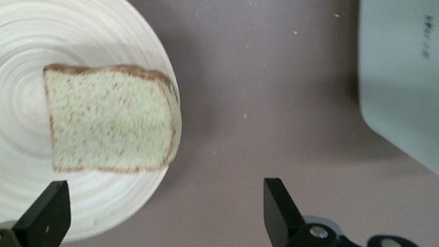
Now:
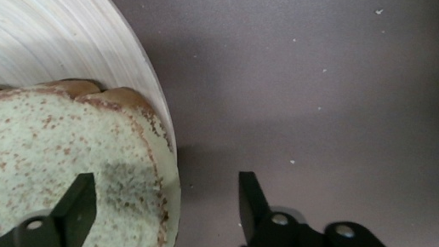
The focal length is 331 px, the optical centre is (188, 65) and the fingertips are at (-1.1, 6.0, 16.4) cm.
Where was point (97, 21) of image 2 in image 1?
[141, 34]
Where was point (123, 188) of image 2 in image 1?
[154, 119]
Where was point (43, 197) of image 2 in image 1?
[110, 125]
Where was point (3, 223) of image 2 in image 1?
[87, 139]
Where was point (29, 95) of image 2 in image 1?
[105, 72]
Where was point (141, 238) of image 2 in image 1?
[162, 143]
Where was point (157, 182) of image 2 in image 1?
[170, 115]
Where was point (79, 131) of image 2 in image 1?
[132, 90]
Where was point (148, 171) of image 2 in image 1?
[166, 110]
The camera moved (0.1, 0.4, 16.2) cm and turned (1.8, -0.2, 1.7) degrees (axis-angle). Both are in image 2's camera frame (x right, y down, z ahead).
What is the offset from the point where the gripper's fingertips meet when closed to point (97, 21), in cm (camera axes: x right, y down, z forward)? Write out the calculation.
In image 1: (141, 34)
Lens distortion: small
Without the rotation = (141, 34) rotated by (-1.8, 0.2, -1.7) degrees = (142, 46)
Parallax in x = 142 − 97 = 45 px
Pixels from centre = 142 − 188 = -46 px
Depth = (focal length × move right − pixels from centre × move ahead) / parallax = (331 × 0.1 − (-46) × 16.2) / 45 = (33.1 − (-745.2)) / 45 = 778.3 / 45 = 17.3 cm
Right of the camera = (x − centre x) × depth / focal length = (97 − 188) × 17.3 / 331 = -4.8 cm
Down from the camera = (y − centre y) × depth / focal length = (21 − 65) × 17.3 / 331 = -2.3 cm
Offset = (right, down, depth) − fingertips = (-4.8, -2.3, 17.3) − (-1.1, 6.0, 16.4) = (-3.7, -8.3, 0.9) cm
Would closing now pinch that exact spot? no
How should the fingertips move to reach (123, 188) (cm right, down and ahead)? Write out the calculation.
In image 1: (154, 119)
Lens distortion: small
Without the rotation = (154, 119) rotated by (-1.8, 0.2, -1.7) degrees = (157, 131)
Parallax in y = 131 − 188 = -57 px
Pixels from centre = 131 − 65 = 66 px
Depth = (focal length × move down − pixels from centre × move ahead) / parallax = (331 × 0.4 − 66 × 16.2) / (-57) = (132.4 − 1069.2) / (-57) = -936.8 / (-57) = 16.4 cm
Right of the camera = (x − centre x) × depth / focal length = (123 − 188) × 16.4 / 331 = -3.2 cm
Down from the camera = (y − centre y) × depth / focal length = (188 − 65) × 16.4 / 331 = 6.1 cm
Offset = (right, down, depth) − fingertips = (-3.2, 6.1, 16.4) − (-1.1, 6.0, 16.4) = (-2.1, 0.1, 0.0) cm
Would closing now pinch that exact spot? maybe
